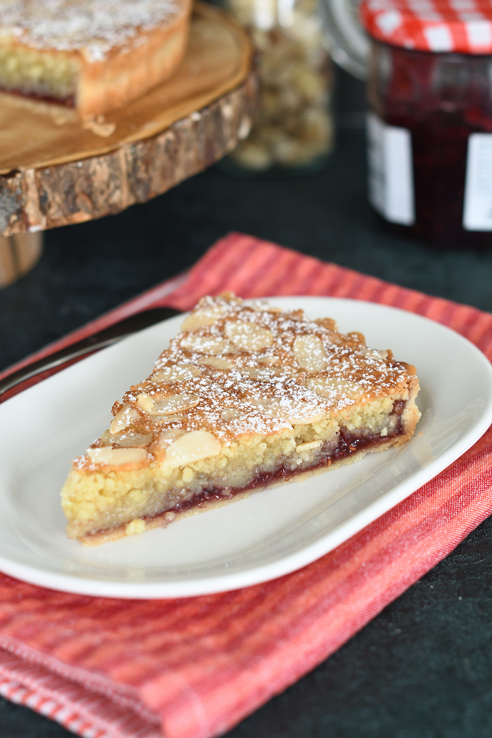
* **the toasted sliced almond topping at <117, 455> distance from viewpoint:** 0.356 m
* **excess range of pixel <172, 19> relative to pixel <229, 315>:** 0.075 m
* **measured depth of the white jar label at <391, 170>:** 0.510 m
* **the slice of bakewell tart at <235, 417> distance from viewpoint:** 0.368 m
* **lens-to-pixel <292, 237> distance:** 0.567 m
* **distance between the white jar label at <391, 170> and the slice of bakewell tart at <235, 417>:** 0.185 m
